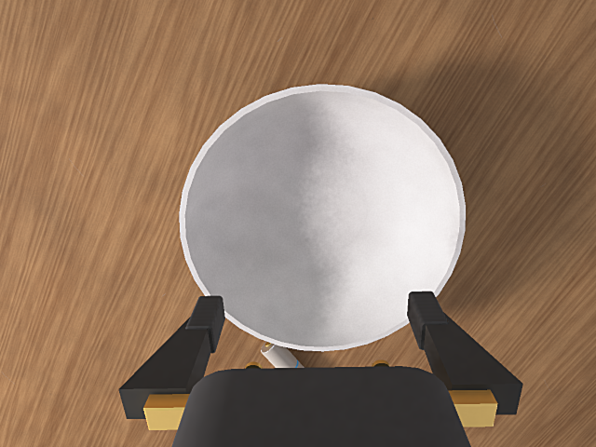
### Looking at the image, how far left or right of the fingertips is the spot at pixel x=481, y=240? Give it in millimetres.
Right by 106 mm.

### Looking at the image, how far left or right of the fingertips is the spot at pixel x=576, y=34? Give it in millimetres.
Right by 137 mm.

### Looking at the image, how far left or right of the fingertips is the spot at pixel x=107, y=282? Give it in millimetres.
Left by 134 mm.

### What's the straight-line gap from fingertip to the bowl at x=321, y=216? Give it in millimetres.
Approximately 92 mm.

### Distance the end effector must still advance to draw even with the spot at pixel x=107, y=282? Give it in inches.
Approximately 4 in.

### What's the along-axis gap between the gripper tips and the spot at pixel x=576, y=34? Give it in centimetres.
Approximately 10 cm.

